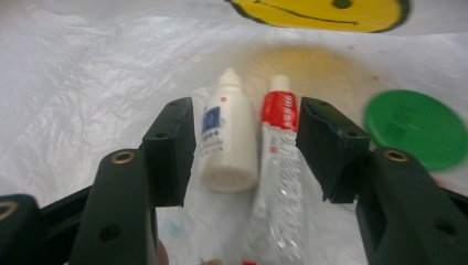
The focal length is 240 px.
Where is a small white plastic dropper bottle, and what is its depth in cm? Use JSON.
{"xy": [227, 172], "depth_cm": 12.3}
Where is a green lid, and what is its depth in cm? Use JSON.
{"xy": [413, 124], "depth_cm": 9.6}
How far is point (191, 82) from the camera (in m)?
0.180
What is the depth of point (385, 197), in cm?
6.2
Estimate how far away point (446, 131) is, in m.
0.092
